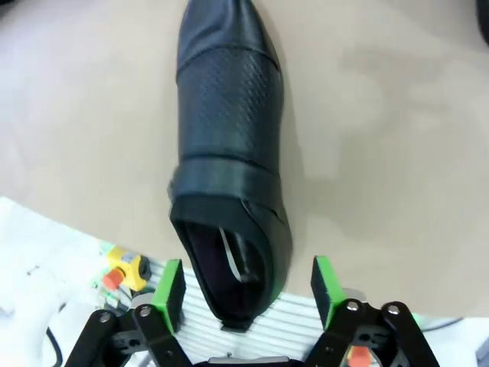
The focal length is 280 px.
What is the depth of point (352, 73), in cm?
18.7
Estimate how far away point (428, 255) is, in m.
0.219
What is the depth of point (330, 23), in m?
0.176
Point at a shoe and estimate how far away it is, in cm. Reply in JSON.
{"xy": [228, 217], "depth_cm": 15.8}
